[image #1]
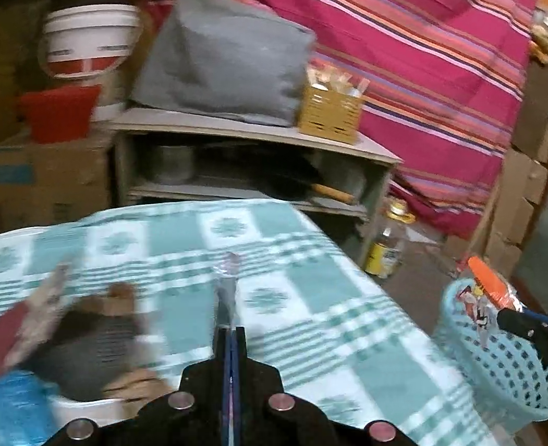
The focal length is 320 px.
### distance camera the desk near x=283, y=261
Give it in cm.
41.3 centimetres

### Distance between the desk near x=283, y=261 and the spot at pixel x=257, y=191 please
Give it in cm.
54.2 centimetres

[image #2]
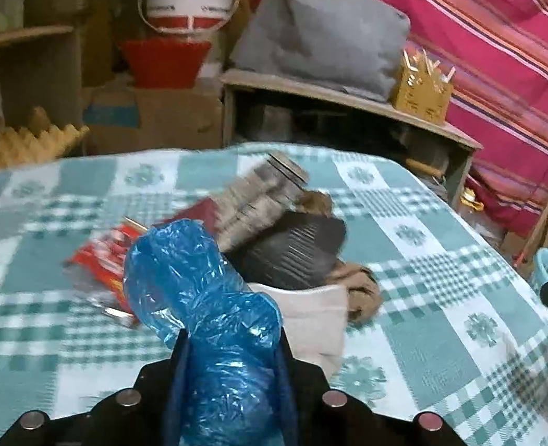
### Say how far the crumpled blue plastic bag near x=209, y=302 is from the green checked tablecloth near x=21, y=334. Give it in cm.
16.5 centimetres

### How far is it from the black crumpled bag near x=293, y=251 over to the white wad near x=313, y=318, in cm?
5.0 centimetres

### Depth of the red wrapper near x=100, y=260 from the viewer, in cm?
21.1 centimetres

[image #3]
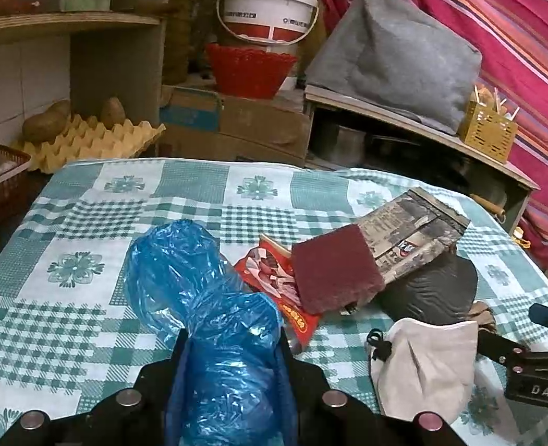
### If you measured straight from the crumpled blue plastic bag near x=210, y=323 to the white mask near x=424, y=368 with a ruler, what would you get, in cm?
15.3 centimetres

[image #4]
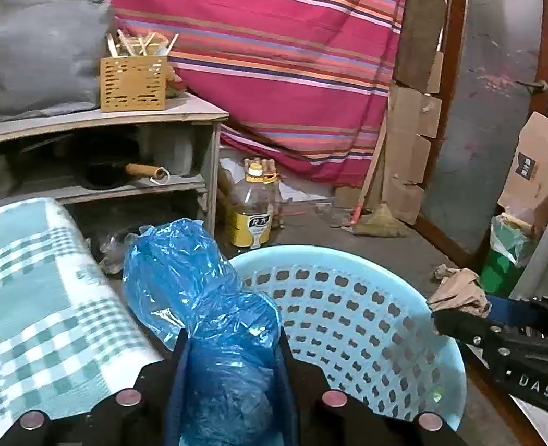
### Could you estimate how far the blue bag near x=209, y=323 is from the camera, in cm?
11.4 centimetres

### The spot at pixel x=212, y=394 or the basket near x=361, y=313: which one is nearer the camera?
The spot at pixel x=212, y=394

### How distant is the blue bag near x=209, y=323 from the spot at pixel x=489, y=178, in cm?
154.2 centimetres

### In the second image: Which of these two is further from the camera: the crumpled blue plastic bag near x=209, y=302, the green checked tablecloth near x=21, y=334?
The green checked tablecloth

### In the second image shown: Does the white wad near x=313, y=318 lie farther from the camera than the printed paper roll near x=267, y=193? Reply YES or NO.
NO

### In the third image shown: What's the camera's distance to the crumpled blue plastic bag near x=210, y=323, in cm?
11.5 centimetres

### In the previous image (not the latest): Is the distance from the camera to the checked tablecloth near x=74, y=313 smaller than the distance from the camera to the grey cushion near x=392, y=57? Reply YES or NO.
YES

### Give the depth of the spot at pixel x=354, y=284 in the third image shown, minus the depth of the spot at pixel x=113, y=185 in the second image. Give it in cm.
-13.6 centimetres

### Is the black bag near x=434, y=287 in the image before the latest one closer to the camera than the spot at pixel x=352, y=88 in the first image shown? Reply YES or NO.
YES

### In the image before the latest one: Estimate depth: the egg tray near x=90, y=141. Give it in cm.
56.8 centimetres

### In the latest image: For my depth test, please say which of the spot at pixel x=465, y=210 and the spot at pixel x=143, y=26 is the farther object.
The spot at pixel x=465, y=210

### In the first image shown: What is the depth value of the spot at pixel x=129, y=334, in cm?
20.5 centimetres

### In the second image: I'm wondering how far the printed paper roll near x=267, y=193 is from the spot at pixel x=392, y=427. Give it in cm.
19.2 centimetres

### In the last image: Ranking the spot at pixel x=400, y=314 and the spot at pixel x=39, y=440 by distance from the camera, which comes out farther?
The spot at pixel x=400, y=314

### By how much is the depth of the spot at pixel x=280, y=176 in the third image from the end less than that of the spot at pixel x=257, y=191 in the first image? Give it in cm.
68.8 centimetres

